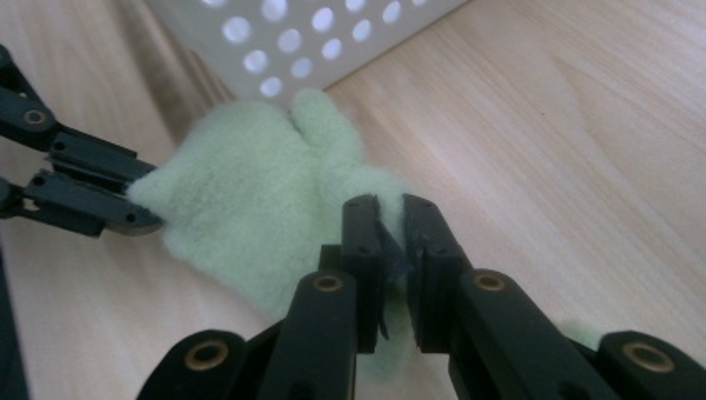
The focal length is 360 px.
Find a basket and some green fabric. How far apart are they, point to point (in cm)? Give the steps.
Basket: at (308, 39), depth ≈ 14.1 cm
Green fabric: at (267, 200), depth ≈ 11.9 cm
Offset across the image ≈ 6.4 cm
Depth offset = 14.1 - 11.9 = 2.2 cm
Total distance = √(offset across the image² + depth offset²) = √(6.4² + 2.2²) = 6.8 cm
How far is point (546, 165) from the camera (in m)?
0.14
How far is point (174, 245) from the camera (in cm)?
13.1
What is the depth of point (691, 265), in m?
0.12
